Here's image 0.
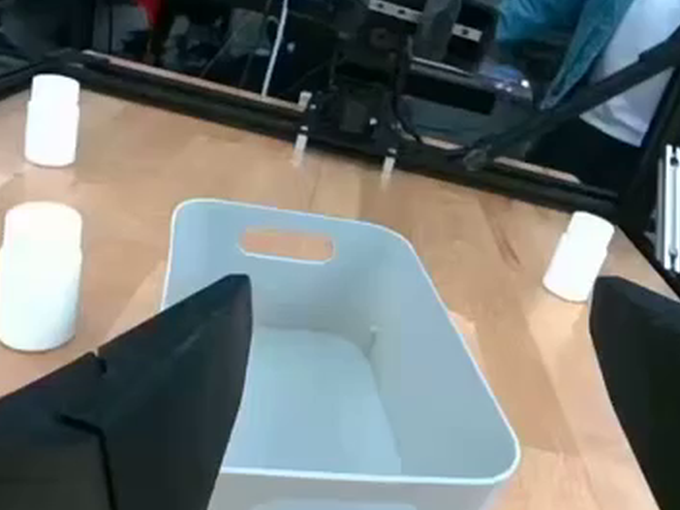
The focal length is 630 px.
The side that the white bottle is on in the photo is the left.
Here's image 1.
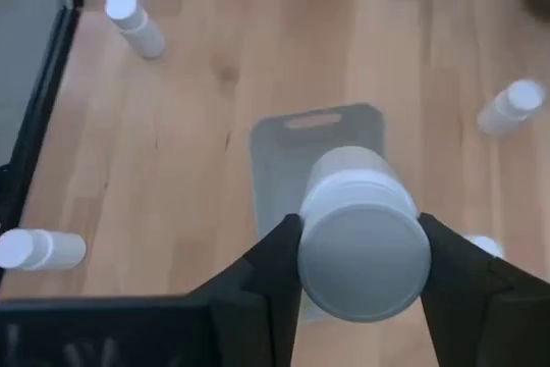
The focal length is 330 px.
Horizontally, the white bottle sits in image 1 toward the right.
